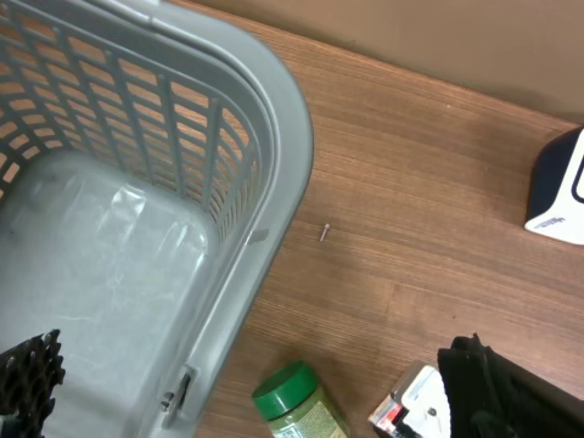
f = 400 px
Please state the horizontal and vertical adjustment that aligns the gripper's axis with the grey basket at (x=274, y=134).

Roughly 1.2 centimetres right and 2.6 centimetres up.

What's the approach distance from the fingertips to the grey basket at (x=274, y=134)?

About 11.7 centimetres along the axis.

